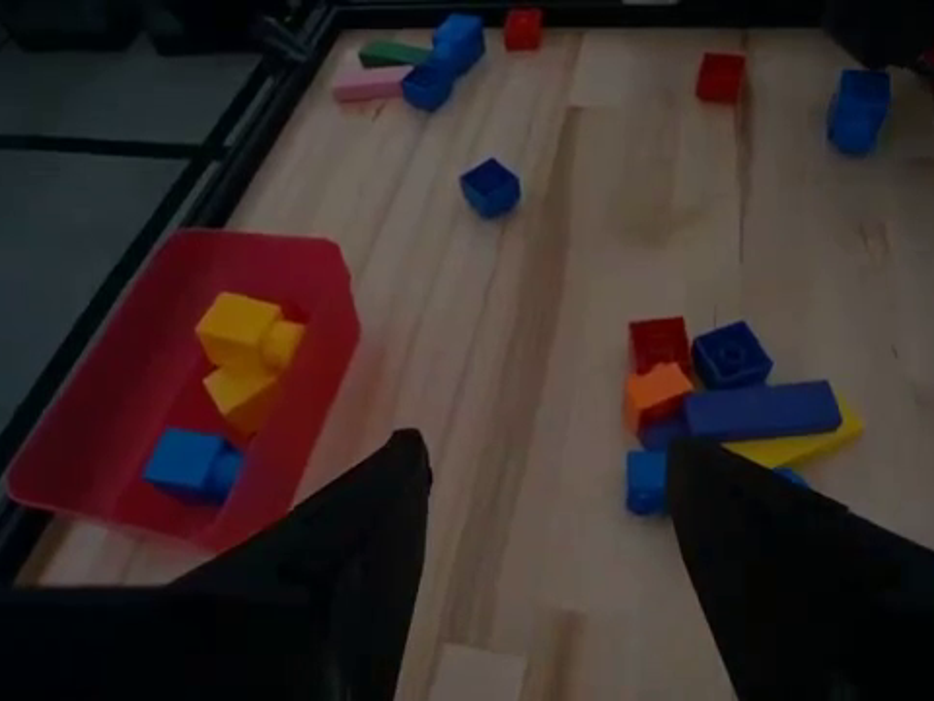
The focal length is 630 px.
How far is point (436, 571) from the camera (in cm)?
33.0
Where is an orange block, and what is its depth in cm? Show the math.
Pixel: (658, 388)
Edges: (625, 407), (687, 378)
Size in pixels = sqrt((687 - 625)^2 + (407 - 378)^2) = 68 px
Real size: about 3.6 cm
Depth = focal length * real size / size in pixels = 630 * 3.6 / 68 = 33.4 cm
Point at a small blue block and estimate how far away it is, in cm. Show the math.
Pixel: (783, 409)
Edges: (687, 418), (838, 405)
Size in pixels = sqrt((838 - 687)^2 + (418 - 405)^2) = 152 px
Real size: about 7.7 cm
Depth = focal length * real size / size in pixels = 630 * 7.7 / 152 = 31.9 cm
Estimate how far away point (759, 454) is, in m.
0.327
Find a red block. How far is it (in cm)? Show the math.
Pixel: (718, 86)
Edges: (718, 102), (722, 55)
Size in pixels = sqrt((722 - 718)^2 + (102 - 55)^2) = 47 px
Real size: about 3.6 cm
Depth = focal length * real size / size in pixels = 630 * 3.6 / 47 = 48.3 cm
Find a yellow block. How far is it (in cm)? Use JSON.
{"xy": [775, 450], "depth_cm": 32.7}
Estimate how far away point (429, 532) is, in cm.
34.2
